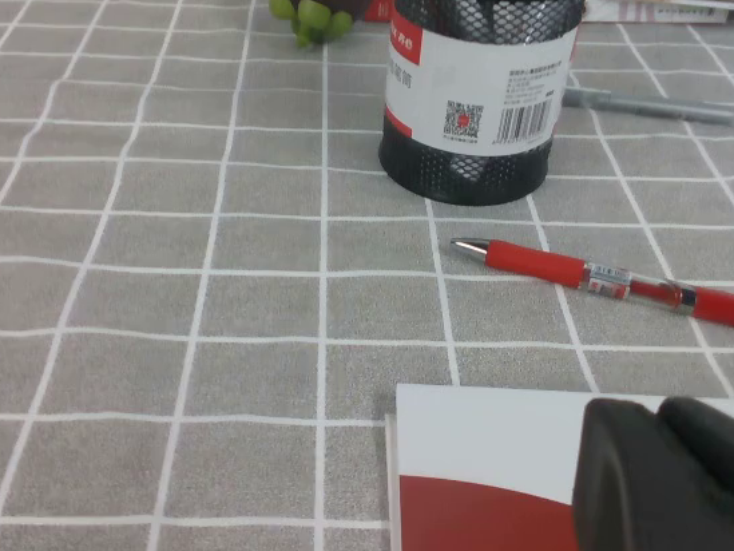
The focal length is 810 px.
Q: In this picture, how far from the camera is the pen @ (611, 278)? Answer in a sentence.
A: From where the picture was taken, the pen @ (611, 278) is about 336 mm away.
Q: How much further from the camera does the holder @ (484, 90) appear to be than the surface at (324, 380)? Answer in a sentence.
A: The distance from the camera to the holder @ (484, 90) exceeds that to the surface at (324, 380) by 53 mm.
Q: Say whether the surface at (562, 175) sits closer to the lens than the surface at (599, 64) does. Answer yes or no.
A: Yes
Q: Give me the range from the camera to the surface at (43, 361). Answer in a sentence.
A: The surface at (43, 361) has a depth from the camera of 291 mm.
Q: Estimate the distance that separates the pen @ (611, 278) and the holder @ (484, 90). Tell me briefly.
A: Straight-line distance, the pen @ (611, 278) to the holder @ (484, 90): 94 mm.
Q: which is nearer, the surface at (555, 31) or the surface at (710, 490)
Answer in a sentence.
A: Measured from the camera, the closer of the surface at (555, 31) and the surface at (710, 490) is the surface at (710, 490).
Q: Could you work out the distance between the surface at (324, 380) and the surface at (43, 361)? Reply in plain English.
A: Straight-line distance, the surface at (324, 380) to the surface at (43, 361): 102 mm.
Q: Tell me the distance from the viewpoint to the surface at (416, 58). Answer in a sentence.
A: The picture puts the surface at (416, 58) at a depth of 350 mm.
